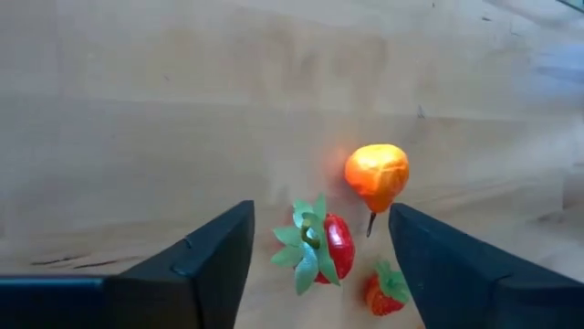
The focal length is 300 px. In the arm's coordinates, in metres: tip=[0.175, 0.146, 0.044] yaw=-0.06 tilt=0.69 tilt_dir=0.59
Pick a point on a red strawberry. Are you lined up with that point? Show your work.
Red strawberry: pixel (328, 249)
Going straight down, the gripper lands at: (269, 209)
Gap right in the image ≈ 0.019 m
Gap up in the image ≈ -0.018 m
Image right, in the arm's axes = (cos(yaw), sin(yaw)) = (cos(-0.06), sin(-0.06)) = (0.998, -0.060)
Image up, in the arm's axes = (-sin(yaw), cos(yaw)) = (0.060, 0.998)
Move = gap right × image right + gap up × image up = 0.019 × (0.998, -0.060) + (-0.018) × (0.060, 0.998) = (0.018, -0.019) m
New position = tip + move = (0.175, 0.146) + (0.018, -0.019) = (0.193, 0.127) m
Length of the move = √(0.018² + (-0.019)²) = 0.026 m
Lined up (within 0.02 m)? 0.026 ≥ 0.02, so no
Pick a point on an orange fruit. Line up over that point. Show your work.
Orange fruit: pixel (376, 175)
Going straight down, the gripper lands at: (269, 209)
Gap right in the image ≈ 0.043 m
Gap up in the image ≈ 0.016 m
Image right, in the arm's axes = (cos(yaw), sin(yaw)) = (cos(-0.06), sin(-0.06)) = (0.998, -0.060)
Image up, in the arm's axes = (-sin(yaw), cos(yaw)) = (0.060, 0.998)
Move = gap right × image right + gap up × image up = 0.043 × (0.998, -0.060) + 0.016 × (0.060, 0.998) = (0.044, 0.013) m
New position = tip + move = (0.175, 0.146) + (0.044, 0.013) = (0.219, 0.159) m
Length of the move = √(0.044² + 0.013²) = 0.046 m
Already lined up (within 0.02 m)? 0.046 ≥ 0.02, so no
